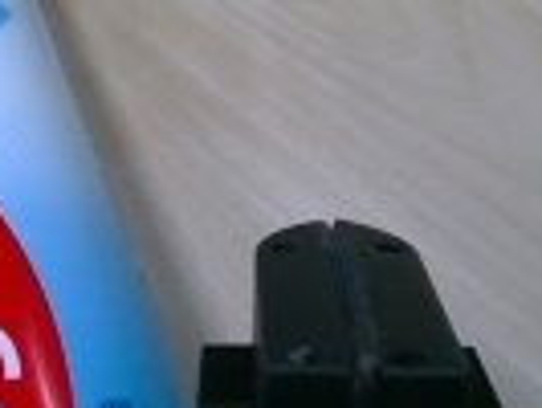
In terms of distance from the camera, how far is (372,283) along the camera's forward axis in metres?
0.091

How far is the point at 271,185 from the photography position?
6.43 inches

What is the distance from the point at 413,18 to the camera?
18.3 centimetres

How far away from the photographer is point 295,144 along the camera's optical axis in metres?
0.168

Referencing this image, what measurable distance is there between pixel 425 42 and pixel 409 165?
0.030m

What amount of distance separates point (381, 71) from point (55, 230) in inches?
2.86

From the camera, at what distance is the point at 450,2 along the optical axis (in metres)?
0.184

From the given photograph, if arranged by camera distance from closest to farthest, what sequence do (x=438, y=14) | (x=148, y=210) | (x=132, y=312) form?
1. (x=132, y=312)
2. (x=148, y=210)
3. (x=438, y=14)

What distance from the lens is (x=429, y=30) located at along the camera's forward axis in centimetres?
18.1

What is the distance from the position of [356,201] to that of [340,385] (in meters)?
0.085

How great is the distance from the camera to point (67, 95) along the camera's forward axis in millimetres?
167

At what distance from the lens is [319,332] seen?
8.2 centimetres

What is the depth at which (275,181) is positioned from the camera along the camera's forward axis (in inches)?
6.44

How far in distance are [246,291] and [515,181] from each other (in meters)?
0.052

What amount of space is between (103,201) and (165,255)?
15 mm

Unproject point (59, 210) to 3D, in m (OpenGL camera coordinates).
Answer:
(-0.035, -0.001, -0.144)

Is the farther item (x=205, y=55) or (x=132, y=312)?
(x=205, y=55)

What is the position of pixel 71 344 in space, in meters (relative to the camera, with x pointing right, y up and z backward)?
(-0.029, -0.021, -0.129)

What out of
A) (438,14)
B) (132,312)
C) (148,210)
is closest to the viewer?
(132,312)

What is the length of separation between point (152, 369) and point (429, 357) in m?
0.064

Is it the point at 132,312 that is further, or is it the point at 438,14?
the point at 438,14

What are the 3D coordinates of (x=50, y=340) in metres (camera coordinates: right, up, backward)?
(-0.032, -0.020, -0.129)
